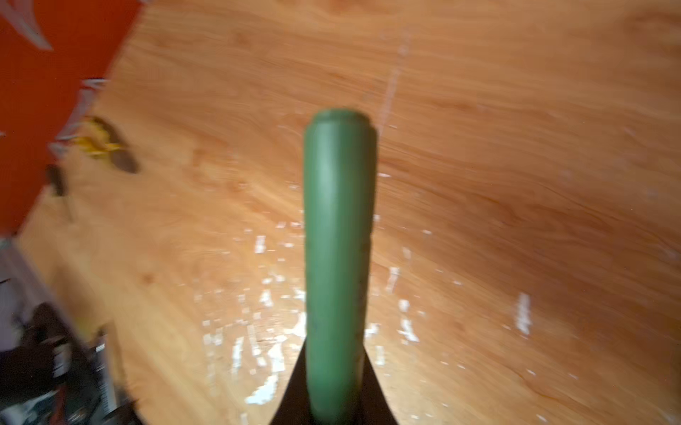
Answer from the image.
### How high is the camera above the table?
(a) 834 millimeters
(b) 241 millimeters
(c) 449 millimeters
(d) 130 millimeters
b

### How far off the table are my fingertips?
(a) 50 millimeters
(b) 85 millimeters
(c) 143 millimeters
c

